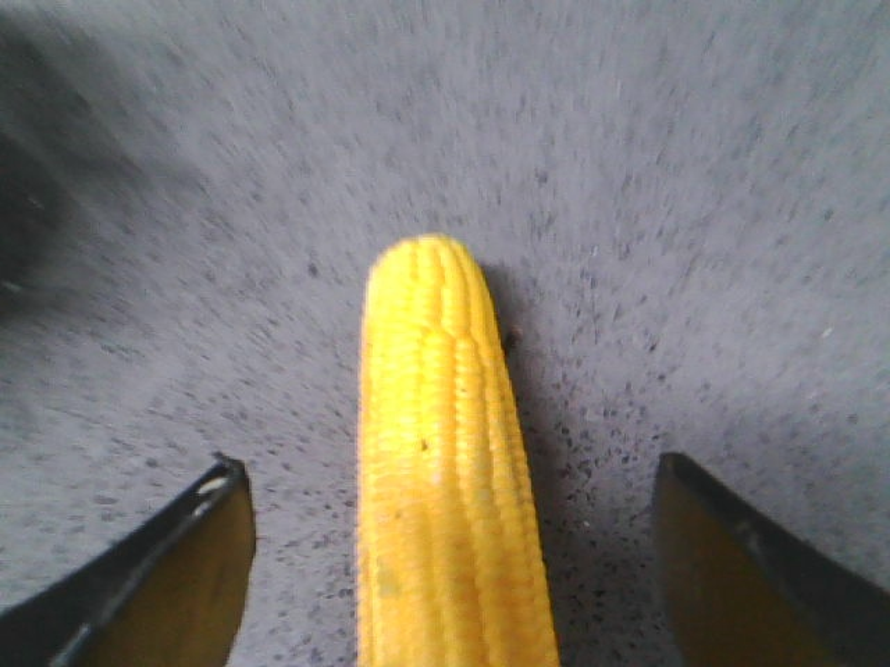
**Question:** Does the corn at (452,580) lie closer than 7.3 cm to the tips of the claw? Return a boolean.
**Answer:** true

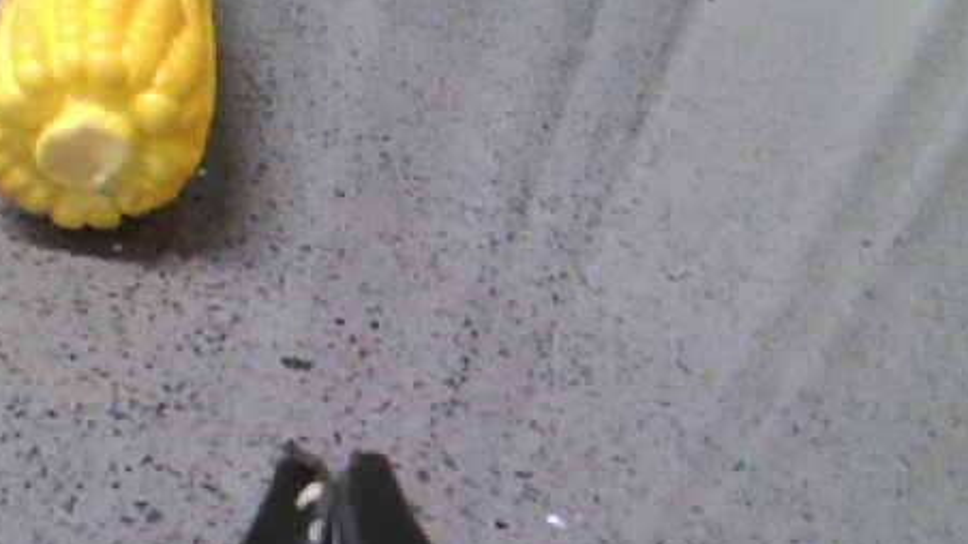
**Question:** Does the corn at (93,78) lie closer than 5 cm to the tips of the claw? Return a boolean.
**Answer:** false

